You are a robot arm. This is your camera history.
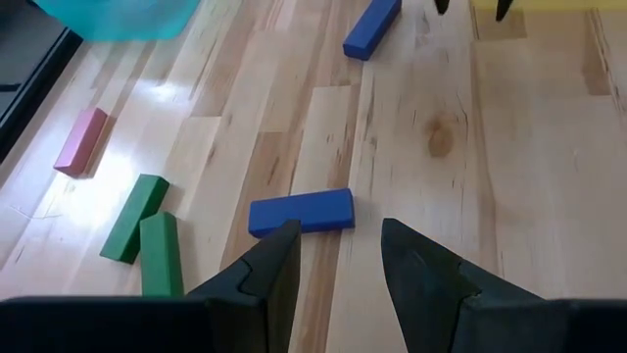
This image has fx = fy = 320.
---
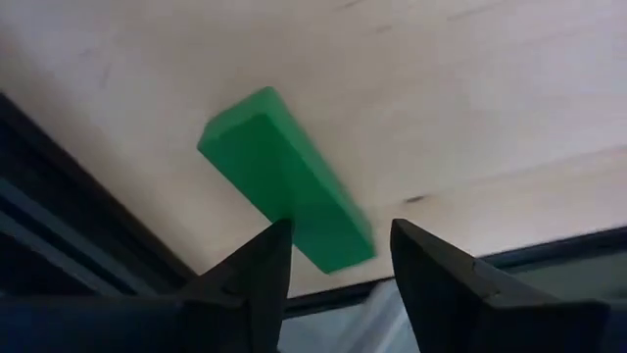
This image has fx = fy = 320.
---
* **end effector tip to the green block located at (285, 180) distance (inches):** 1.1
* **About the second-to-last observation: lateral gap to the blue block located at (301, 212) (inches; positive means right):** -0.8
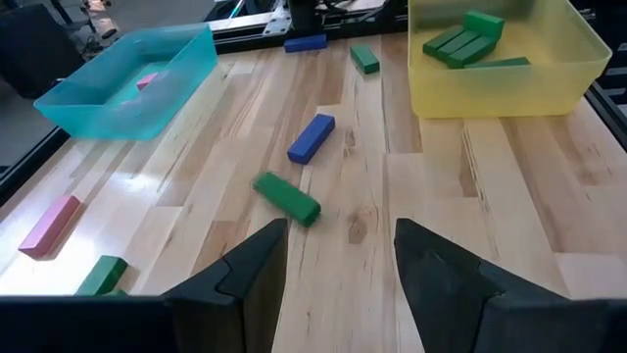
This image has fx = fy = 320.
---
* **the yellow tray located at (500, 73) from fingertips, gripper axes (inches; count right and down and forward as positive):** 7.0, -1.9, 9.5
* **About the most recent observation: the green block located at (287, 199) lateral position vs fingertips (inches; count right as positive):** -1.5
